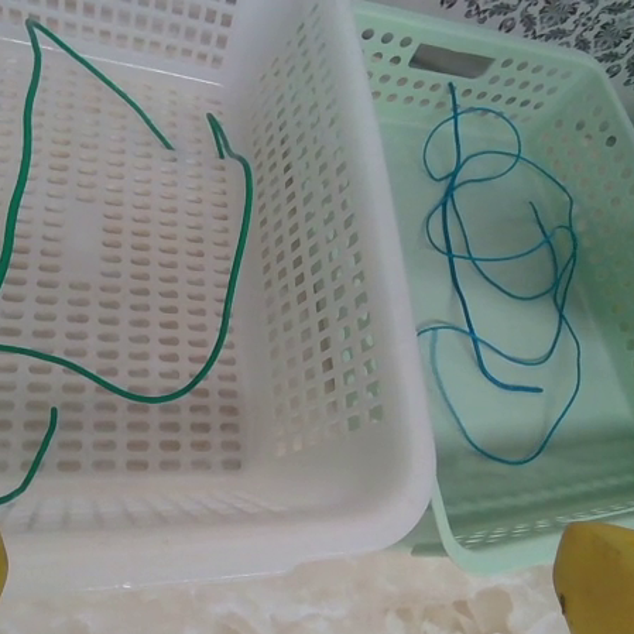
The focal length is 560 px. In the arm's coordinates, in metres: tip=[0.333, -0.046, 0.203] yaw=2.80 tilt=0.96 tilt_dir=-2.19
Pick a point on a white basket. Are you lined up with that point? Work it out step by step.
White basket: pixel (292, 459)
Where the gripper would land if lowered straight down: (175, 574)
Error right in the image ≈ 0.067 m
Error up in the image ≈ 0.058 m
Image right, in the arm's axes = (cos(yaw), sin(yaw)) = (cos(2.80), sin(2.80)) = (-0.942, 0.335)
Image up, in the arm's axes = (-sin(yaw), cos(yaw)) = (-0.335, -0.942)
Move = error right × image right + error up × image up = 0.067 × (-0.942, 0.335) + 0.058 × (-0.335, -0.942) = (-0.083, -0.032) m
New position = tip + move = (0.333, -0.046) + (-0.083, -0.032) = (0.250, -0.078) m
Length of the move = √((-0.083)² + (-0.032)²) = 0.089 m
Lined up (within 0.02 m)? 0.089 ≥ 0.02, so no
